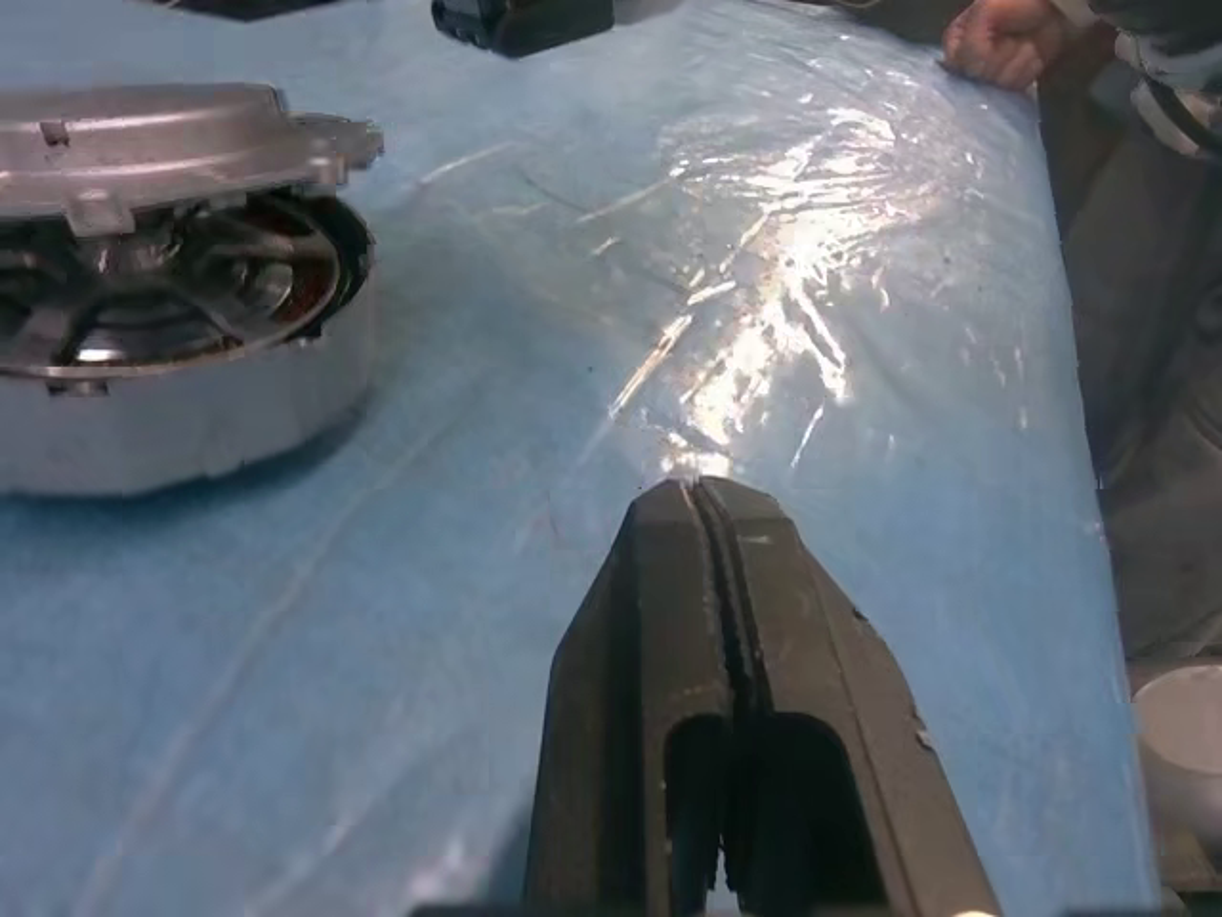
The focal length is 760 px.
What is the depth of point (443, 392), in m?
0.180
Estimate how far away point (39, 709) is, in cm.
10.7
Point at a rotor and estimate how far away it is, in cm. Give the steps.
Location: (172, 298)
Endpoints: (191, 85), (191, 478)
Size in the image = 478 - 85 = 393 px
Real size ≈ 7.0 cm
Distance = focal length · real size / size in the image = 760 · 7.0 / 393 = 13.5 cm
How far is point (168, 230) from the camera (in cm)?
13.6
